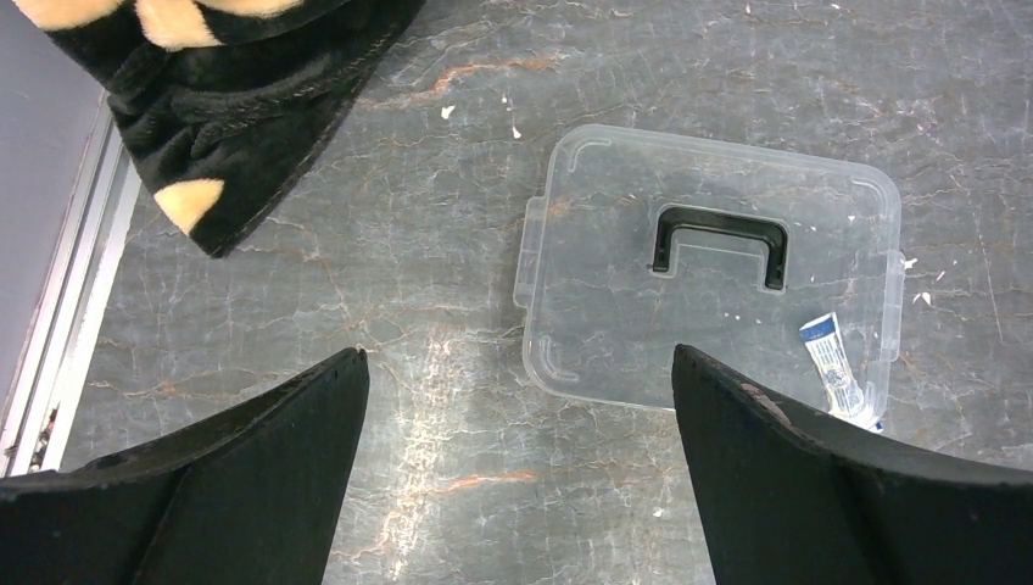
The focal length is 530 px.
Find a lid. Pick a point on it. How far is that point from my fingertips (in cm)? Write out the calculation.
Where the fingertips would meet: at (518, 360), depth ≈ 14.9 cm
Lid: at (772, 224), depth ≈ 31.4 cm
Forward = object depth - fingertip depth = 31.4 - 14.9 = 16.5 cm
Right of the fingertips ≈ 15.0 cm
Down from the fingertips ≈ -6.0 cm
Total distance = √(forward² + right² + down²) = √(16.5² + 15.0² + (-6.0)²) = 23.1 cm
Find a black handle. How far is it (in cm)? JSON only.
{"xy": [679, 218], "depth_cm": 31.5}
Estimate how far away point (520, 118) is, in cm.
34.5
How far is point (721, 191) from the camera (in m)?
0.342
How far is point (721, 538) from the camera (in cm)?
11.4
